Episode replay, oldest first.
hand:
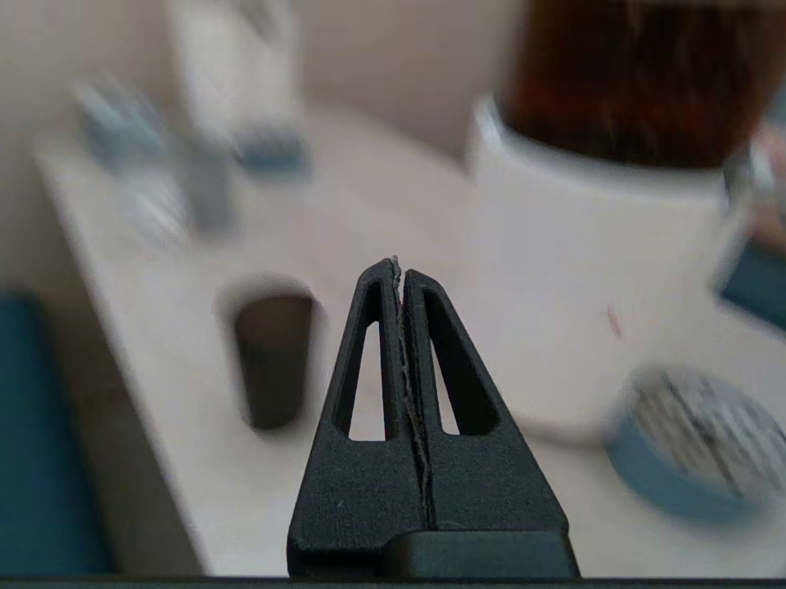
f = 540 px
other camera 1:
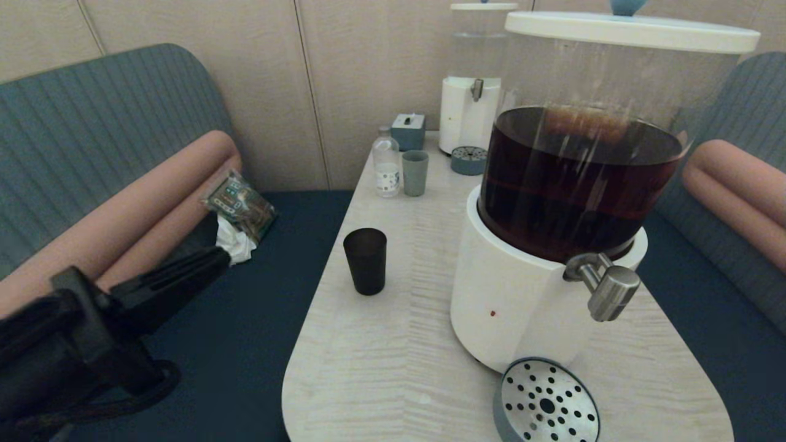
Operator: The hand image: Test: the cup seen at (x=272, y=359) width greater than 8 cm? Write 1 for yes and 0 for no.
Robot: 0
